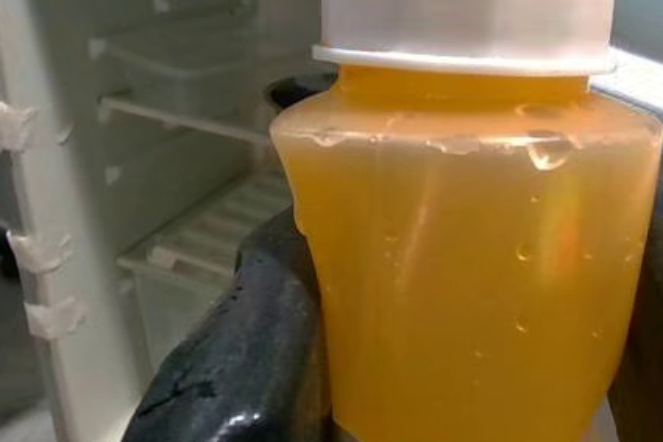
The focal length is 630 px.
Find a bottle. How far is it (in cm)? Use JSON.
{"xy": [476, 191], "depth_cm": 6.0}
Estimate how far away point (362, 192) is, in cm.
6.3
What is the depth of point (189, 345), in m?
0.06
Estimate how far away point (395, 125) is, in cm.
6.2
